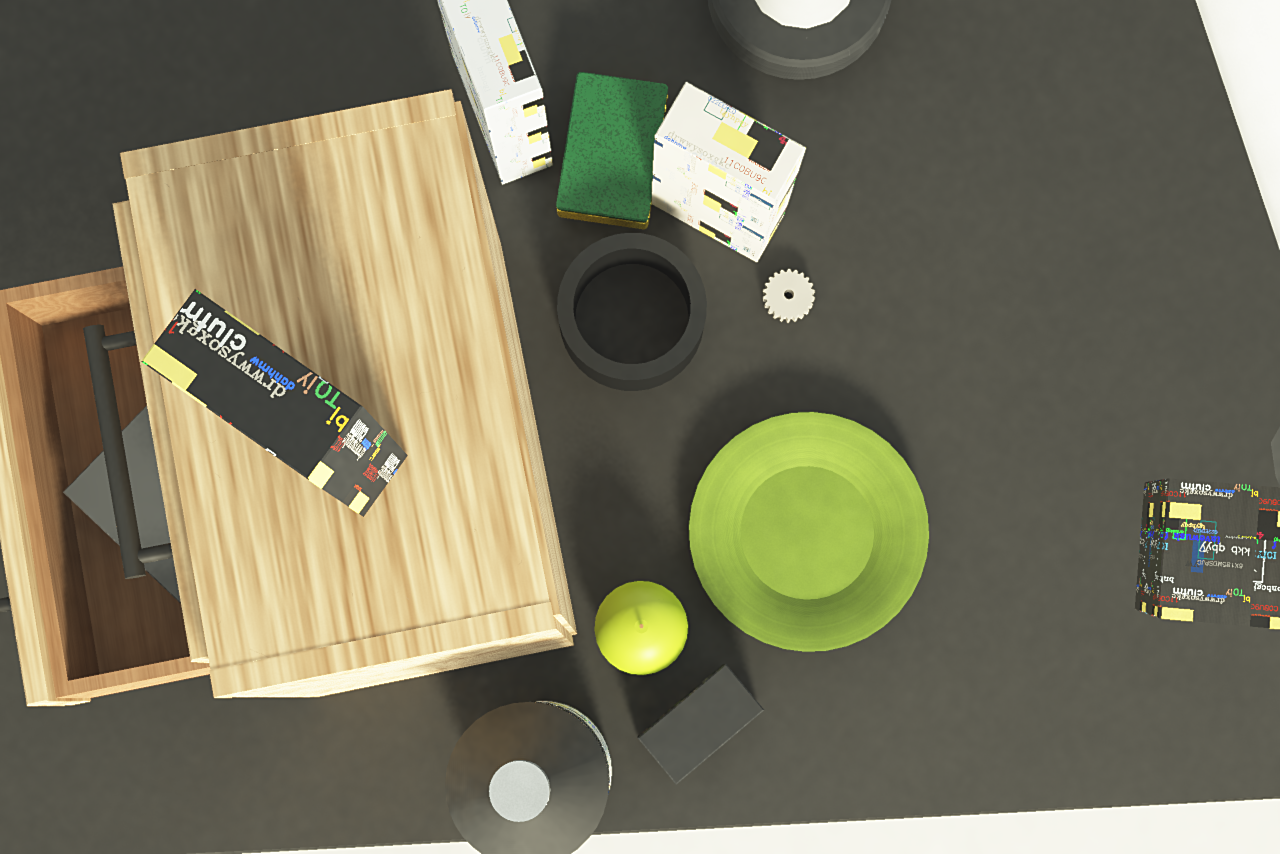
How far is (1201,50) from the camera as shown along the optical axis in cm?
140.3

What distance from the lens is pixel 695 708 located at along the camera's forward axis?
4.238ft

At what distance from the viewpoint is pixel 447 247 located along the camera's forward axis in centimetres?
103.9

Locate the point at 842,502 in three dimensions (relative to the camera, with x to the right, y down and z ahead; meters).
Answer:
(0.134, 0.050, 1.358)

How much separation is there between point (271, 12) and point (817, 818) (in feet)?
2.142

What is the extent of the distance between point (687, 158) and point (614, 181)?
14.3 cm

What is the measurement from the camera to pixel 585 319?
1.377 m

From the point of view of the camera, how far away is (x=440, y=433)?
3.368 ft

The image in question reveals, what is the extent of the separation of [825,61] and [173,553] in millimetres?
576

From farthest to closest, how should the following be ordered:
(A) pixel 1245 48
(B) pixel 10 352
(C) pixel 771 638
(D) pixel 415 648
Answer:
(C) pixel 771 638 → (B) pixel 10 352 → (D) pixel 415 648 → (A) pixel 1245 48

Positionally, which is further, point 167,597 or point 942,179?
point 942,179

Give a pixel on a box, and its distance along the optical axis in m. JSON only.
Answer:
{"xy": [276, 402], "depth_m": 0.849}

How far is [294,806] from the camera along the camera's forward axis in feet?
4.378

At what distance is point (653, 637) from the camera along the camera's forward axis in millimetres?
1296

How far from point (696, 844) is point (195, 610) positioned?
1.094 m

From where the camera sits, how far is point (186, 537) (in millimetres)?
1035

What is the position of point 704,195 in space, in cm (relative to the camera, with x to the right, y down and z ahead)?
(4.0, -14.5, 128.8)

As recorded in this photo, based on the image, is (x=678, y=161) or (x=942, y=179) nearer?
(x=678, y=161)
